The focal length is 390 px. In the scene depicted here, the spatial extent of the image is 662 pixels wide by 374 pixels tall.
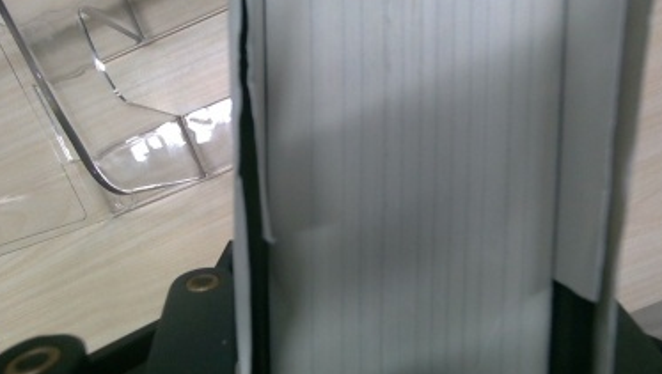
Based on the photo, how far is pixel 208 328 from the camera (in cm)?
6.2

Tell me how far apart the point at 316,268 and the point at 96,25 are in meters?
0.28

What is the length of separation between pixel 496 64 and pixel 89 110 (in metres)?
0.28

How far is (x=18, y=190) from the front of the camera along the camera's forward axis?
268 millimetres

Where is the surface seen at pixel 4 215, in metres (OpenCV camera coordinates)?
(-0.234, 0.020, 0.271)

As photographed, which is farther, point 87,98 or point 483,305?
point 87,98

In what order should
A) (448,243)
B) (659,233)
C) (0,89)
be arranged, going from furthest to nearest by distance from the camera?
(659,233)
(0,89)
(448,243)

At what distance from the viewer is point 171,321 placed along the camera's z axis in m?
0.06

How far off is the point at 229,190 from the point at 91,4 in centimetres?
15.4

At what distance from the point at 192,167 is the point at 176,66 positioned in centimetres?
7.0

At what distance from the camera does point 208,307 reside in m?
0.07

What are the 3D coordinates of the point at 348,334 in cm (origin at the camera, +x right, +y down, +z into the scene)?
(0.3, 2.4, 6.2)

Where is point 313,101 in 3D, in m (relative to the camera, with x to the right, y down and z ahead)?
(-0.003, -0.013, 0.058)

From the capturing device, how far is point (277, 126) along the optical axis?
0.06 m

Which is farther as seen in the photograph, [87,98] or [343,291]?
[87,98]

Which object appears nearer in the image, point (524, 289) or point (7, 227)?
point (524, 289)

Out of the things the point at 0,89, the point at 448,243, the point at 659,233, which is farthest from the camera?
the point at 659,233

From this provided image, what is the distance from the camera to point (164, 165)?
0.893 feet

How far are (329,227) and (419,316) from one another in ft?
0.07

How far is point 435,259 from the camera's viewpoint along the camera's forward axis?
0.201 ft

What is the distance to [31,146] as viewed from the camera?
0.27 meters

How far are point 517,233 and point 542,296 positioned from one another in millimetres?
12

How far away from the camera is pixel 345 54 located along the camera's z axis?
5.8 centimetres
